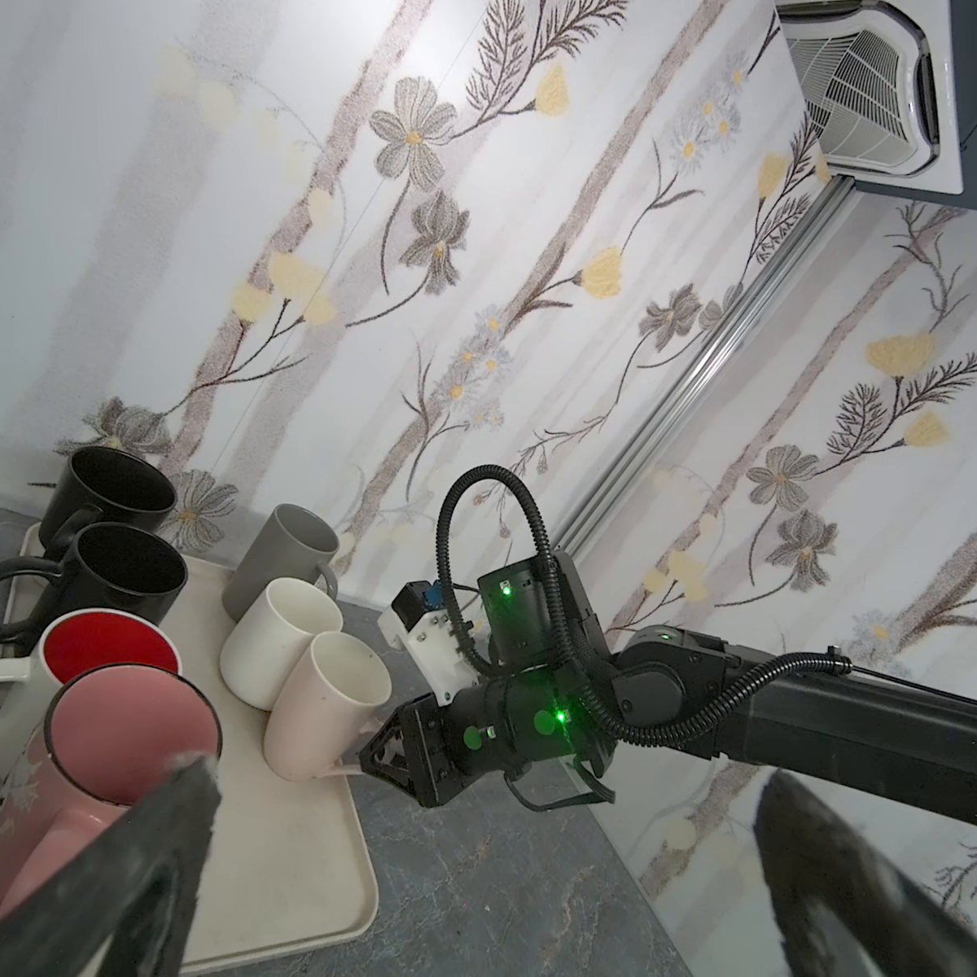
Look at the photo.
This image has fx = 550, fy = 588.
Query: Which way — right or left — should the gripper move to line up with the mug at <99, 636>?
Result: left
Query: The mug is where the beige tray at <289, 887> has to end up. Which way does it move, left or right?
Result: left
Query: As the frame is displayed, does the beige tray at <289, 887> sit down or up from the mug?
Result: down
